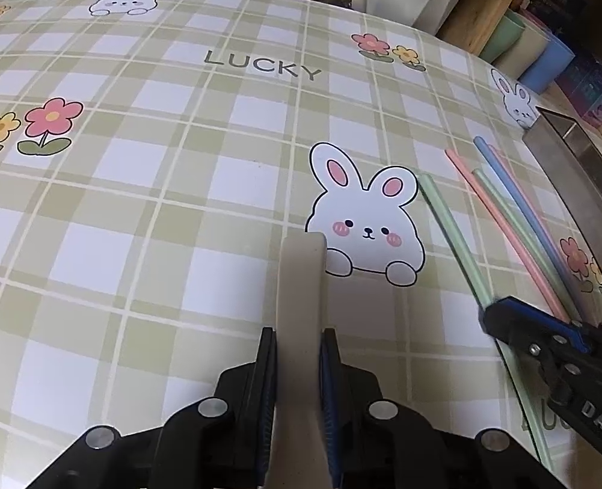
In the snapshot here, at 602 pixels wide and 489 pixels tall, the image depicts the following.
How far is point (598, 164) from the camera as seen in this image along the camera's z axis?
31.1 cm

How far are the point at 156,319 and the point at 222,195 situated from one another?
75mm

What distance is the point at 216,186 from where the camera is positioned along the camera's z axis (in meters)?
0.19

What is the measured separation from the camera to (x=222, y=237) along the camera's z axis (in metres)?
0.18

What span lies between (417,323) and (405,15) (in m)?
0.39

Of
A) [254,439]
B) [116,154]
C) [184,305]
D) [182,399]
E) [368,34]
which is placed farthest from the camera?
[368,34]

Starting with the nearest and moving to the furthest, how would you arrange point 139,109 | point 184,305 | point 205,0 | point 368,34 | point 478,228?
point 184,305, point 139,109, point 478,228, point 205,0, point 368,34

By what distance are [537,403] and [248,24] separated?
0.38 m

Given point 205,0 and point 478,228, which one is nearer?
point 478,228

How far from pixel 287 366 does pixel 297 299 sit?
28 millimetres

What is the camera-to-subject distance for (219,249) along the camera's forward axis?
17.5 cm

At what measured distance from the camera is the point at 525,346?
0.513 feet

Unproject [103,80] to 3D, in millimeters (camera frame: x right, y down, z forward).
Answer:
(-139, -116, 217)

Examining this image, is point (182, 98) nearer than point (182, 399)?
No

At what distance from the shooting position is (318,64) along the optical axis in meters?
0.29

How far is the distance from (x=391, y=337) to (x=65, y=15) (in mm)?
391

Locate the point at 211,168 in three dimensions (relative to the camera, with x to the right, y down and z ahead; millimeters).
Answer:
(-50, -42, 199)

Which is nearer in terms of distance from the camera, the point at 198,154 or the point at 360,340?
the point at 360,340

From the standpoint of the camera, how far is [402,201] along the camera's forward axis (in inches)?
8.85

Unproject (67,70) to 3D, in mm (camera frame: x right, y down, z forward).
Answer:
(-175, -130, 215)

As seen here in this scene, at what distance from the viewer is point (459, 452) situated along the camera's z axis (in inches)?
2.63

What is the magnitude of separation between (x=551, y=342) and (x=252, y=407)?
14.2cm

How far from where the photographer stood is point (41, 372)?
0.12 m
